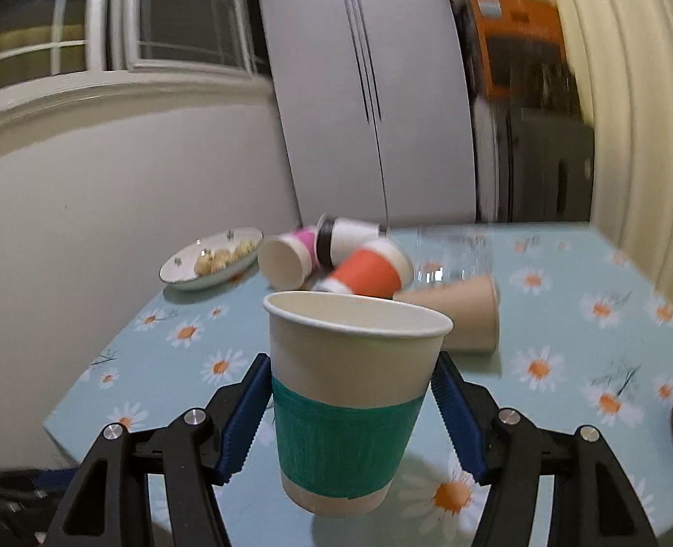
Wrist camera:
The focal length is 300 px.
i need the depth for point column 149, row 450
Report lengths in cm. 6.1 centimeters
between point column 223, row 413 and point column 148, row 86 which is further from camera point column 148, row 86
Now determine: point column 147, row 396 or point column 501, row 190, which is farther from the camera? point column 501, row 190
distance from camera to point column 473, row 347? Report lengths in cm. 22.0 centimeters
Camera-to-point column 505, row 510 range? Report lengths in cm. 3.8 centimeters
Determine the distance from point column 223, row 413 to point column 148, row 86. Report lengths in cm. 97.7 centimeters
